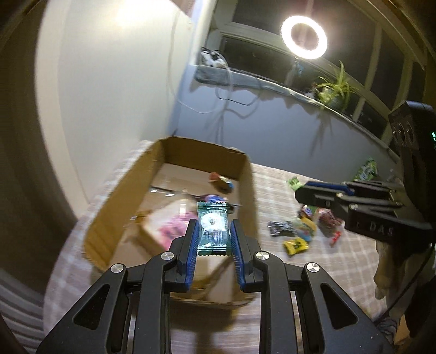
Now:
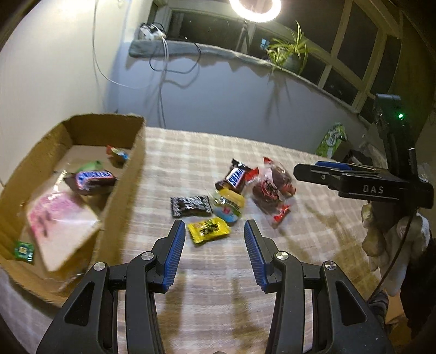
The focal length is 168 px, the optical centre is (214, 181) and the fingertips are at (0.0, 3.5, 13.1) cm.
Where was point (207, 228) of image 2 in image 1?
[296, 245]
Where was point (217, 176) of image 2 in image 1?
[293, 206]
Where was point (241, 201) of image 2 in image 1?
[313, 226]
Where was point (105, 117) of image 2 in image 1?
[205, 144]
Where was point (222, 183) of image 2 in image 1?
[301, 212]
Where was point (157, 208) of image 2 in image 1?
[262, 229]
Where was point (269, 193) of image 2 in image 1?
[330, 221]
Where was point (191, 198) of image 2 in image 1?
[282, 223]
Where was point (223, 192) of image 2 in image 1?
[303, 219]
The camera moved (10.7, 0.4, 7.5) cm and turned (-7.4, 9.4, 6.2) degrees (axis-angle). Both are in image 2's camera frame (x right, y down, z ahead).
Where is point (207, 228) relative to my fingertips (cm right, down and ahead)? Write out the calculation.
Same point in image 1: (296, 245)
Lens distortion: too large to triangulate
Depth ≈ 18.7 cm
Right of the camera ≈ -0.9 cm
Down from the camera ≈ 5.5 cm
Offset = (right, down, depth) − fingertips = (-0.9, 5.5, 18.7) − (0.0, 3.5, 13.1) = (-0.9, 2.0, 5.6) cm
Between the fingers? no
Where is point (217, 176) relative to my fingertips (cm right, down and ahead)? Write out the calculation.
Same point in image 1: (293, 206)
Lens distortion: too large to triangulate
Depth ≈ 26.6 cm
Right of the camera = (x − centre x) × depth ÷ focal length = (217 − 214) × 26.6 ÷ 168 = 0.5 cm
Down from the camera = (y − centre y) × depth ÷ focal length = (176 − 181) × 26.6 ÷ 168 = -0.8 cm
Offset = (right, down, depth) − fingertips = (0.5, -0.8, 26.6) − (0.0, 3.5, 13.1) = (0.5, -4.3, 13.5) cm
Between the fingers? no
